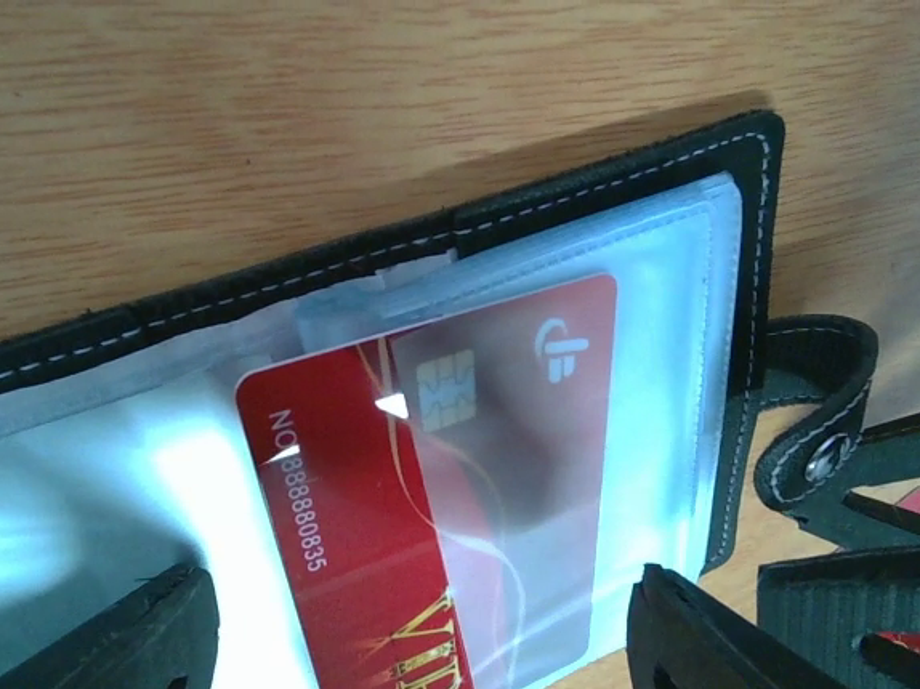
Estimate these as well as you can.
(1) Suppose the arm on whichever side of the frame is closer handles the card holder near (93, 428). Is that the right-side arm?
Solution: no
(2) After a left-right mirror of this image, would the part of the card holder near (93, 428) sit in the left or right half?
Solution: right
